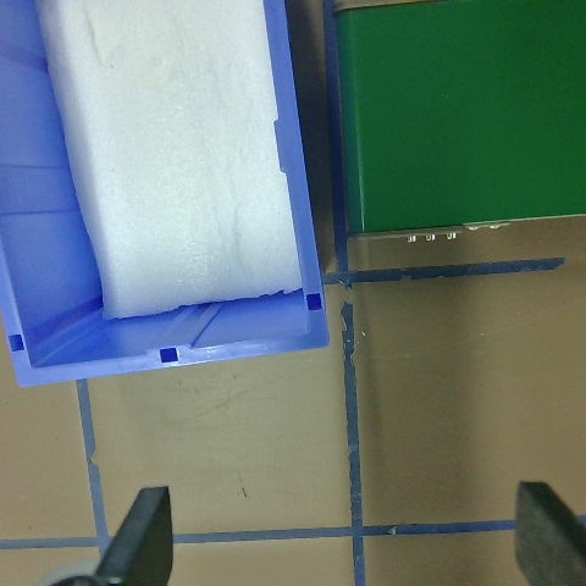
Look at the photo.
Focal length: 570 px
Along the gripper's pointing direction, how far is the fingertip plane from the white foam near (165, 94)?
About 291 millimeters.
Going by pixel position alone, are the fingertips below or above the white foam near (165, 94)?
Below.
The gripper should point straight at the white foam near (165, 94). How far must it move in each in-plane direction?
113 millimeters to the left, 178 millimeters up.
